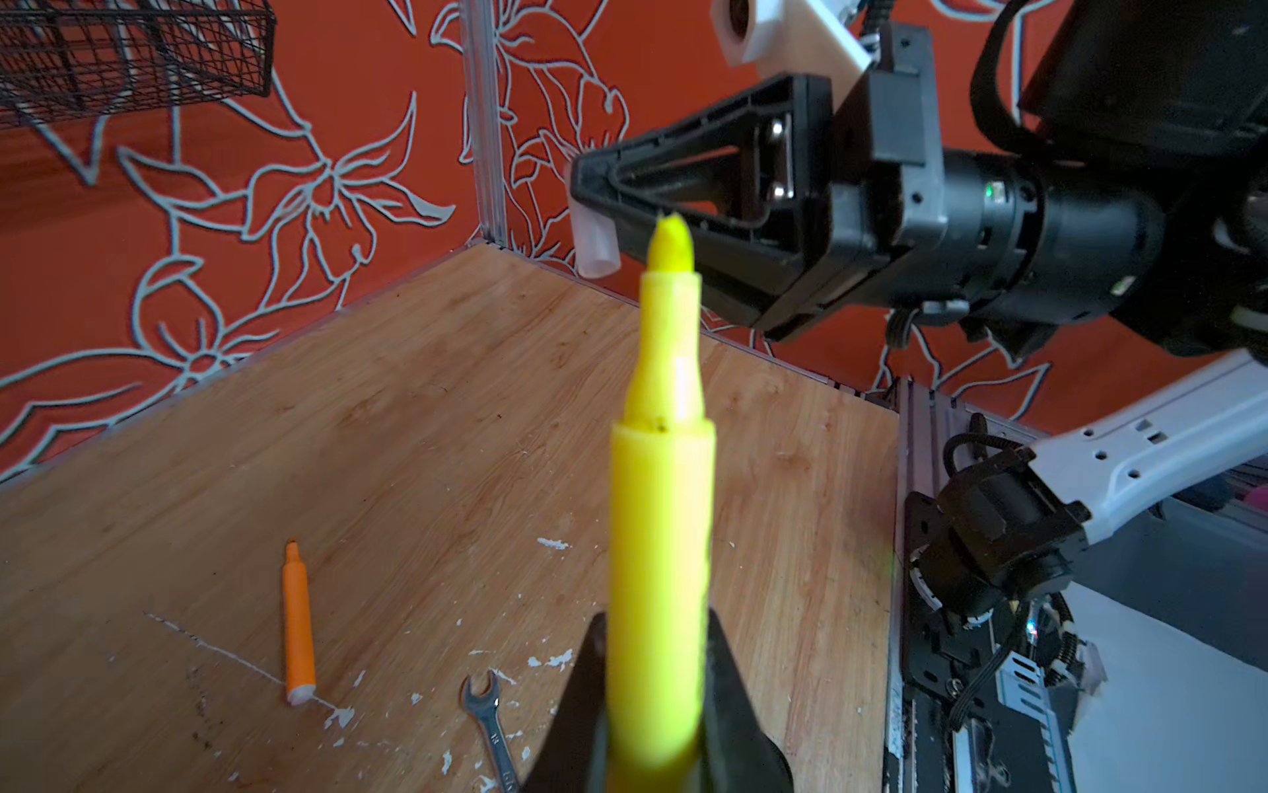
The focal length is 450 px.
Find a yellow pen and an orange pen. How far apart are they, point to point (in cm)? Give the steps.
Yellow pen: pixel (662, 433), depth: about 5.6 cm
Orange pen: pixel (301, 667), depth: about 30.2 cm
Gap across the image: about 29.4 cm
Depth gap = 30.2 - 5.6 = 24.6 cm
Distance = sqrt(gap across the image^2 + depth gap^2) = sqrt(29.4^2 + 24.6^2) = 38.3 cm
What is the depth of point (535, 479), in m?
0.448
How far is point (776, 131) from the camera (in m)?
0.143
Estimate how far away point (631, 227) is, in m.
0.154
